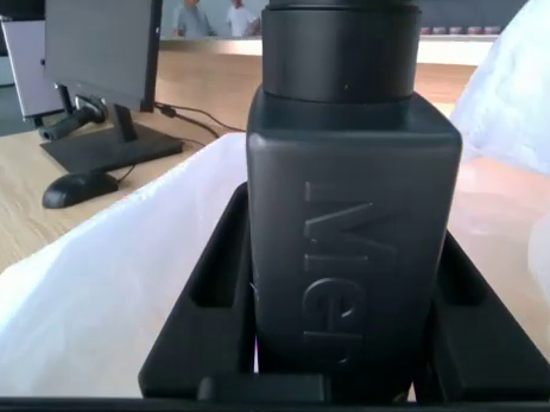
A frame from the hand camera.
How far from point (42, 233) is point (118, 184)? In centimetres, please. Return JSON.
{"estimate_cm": 13.6}

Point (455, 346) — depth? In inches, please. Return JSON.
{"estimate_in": 2.8}

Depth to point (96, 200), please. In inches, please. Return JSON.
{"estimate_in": 20.0}

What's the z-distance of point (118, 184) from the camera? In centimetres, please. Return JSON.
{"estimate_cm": 55.2}

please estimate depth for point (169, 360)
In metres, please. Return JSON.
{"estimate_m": 0.070}

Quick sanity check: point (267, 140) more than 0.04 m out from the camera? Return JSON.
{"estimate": true}

